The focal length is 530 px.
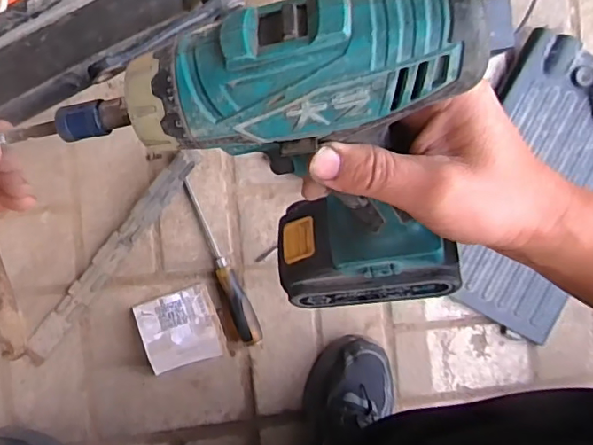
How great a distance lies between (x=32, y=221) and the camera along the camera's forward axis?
1.961 ft

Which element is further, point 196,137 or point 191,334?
point 191,334

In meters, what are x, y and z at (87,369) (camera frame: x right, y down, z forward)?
(-0.257, 0.181, 0.614)

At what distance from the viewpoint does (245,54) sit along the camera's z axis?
20.7cm

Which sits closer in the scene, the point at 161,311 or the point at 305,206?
the point at 305,206

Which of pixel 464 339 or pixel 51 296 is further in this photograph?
pixel 464 339

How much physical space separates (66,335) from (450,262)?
46.9 cm

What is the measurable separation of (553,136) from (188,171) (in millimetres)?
482

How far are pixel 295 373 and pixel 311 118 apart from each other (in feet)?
1.76

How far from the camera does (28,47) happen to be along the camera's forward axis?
32.3 cm

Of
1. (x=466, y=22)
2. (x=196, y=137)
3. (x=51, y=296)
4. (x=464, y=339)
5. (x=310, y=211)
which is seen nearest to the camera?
(x=466, y=22)

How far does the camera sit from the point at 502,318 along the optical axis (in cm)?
78.3

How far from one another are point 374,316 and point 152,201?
33.2cm

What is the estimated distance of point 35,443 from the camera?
1.908 feet

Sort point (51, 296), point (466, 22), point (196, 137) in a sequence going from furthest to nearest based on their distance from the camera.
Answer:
point (51, 296), point (196, 137), point (466, 22)

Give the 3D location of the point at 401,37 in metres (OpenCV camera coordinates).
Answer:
(0.036, -0.066, 0.203)

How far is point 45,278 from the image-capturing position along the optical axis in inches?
23.60

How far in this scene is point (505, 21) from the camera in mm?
762

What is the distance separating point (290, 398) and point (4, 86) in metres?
0.52

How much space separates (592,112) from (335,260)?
0.59 metres

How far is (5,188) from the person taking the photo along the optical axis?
27.5 cm

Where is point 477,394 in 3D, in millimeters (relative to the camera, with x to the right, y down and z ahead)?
(235, 233, 783)

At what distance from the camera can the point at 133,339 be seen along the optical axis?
0.64m
